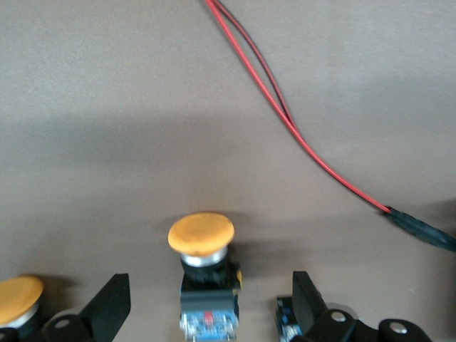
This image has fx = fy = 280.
Question: To point the jaws dead-on at the yellow-capped button at column 200, row 234, how much should they move horizontally and vertically in the end effector's frame? Reply in plain English.
Answer: Approximately 0.3 inches to the left and 1.1 inches up.

Question: Please report the distance between the lens and the yellow-capped button at column 200, row 234. Reply in plain English.
Answer: The camera is 6.3 inches from the yellow-capped button at column 200, row 234.

